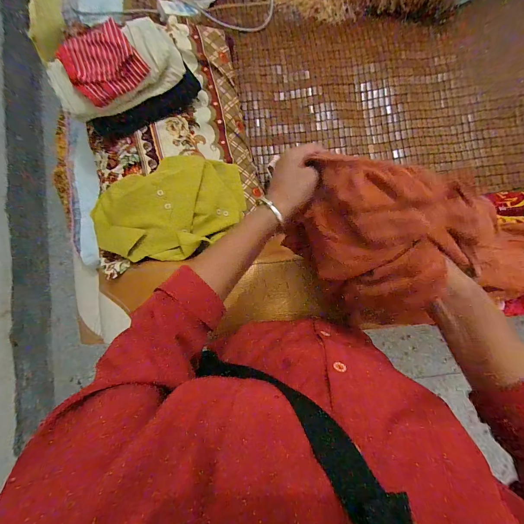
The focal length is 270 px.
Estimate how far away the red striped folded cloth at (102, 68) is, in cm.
55.6
